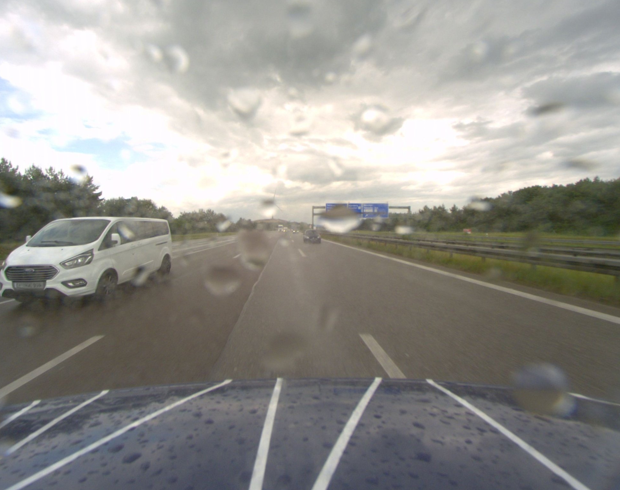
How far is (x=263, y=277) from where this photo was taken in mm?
9926

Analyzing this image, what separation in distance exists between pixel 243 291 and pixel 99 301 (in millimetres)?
3329

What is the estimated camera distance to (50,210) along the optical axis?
1122 inches

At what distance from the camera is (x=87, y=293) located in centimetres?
569

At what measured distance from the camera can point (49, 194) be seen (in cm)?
2875

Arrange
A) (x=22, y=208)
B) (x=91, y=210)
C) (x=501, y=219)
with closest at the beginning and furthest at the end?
(x=22, y=208) → (x=91, y=210) → (x=501, y=219)

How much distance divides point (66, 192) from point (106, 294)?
115 feet

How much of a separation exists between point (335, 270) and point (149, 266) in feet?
21.3

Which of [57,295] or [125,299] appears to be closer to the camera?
[57,295]

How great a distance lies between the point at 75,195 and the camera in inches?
1352

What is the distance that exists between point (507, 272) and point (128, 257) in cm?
1067

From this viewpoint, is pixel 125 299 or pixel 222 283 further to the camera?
pixel 222 283

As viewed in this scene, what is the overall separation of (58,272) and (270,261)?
962 centimetres

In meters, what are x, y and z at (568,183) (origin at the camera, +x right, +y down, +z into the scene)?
(59.71, -14.68, 74.74)

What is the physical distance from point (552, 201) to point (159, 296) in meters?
94.3

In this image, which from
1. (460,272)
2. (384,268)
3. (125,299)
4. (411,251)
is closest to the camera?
(125,299)

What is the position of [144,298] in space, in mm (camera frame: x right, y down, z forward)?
(-4282, 1352, 7068)

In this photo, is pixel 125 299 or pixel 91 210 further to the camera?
pixel 91 210

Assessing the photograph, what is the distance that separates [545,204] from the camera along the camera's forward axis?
77.8 metres

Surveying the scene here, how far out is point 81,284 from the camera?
5605 millimetres

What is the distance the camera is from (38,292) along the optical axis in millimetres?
5341

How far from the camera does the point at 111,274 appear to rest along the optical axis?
249 inches

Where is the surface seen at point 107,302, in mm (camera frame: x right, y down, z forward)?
(-4630, 1308, 6171)
